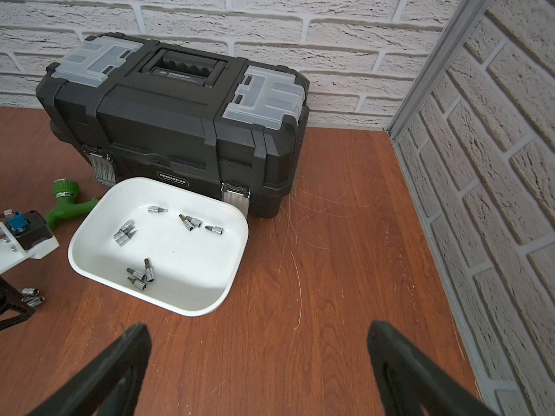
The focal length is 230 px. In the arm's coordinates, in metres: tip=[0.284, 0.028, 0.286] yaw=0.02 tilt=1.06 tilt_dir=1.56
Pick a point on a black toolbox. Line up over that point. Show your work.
Black toolbox: pixel (192, 119)
Spot straight below the gripper: (251, 362)
Offset right in the picture: about -0.090 m
Offset up in the picture: about 0.254 m
Picture right, in the arm's axes = (cos(yaw), sin(yaw)) = (cos(0.02), sin(0.02)) = (1.000, 0.020)
Picture up, in the arm's axes = (-sin(yaw), cos(yaw)) = (-0.020, 1.000)
Move = offset right * picture right + offset up * picture up = -0.090 * (1.000, 0.020) + 0.254 * (-0.020, 1.000) = (-0.095, 0.252) m
New position = tip + move = (0.284, 0.028) + (-0.095, 0.252) = (0.189, 0.280) m
Length of the move = sqrt((-0.095)^2 + 0.252^2) = 0.269 m
Lined up to begin with (within 0.02 m)? 0.269 >= 0.02, so no
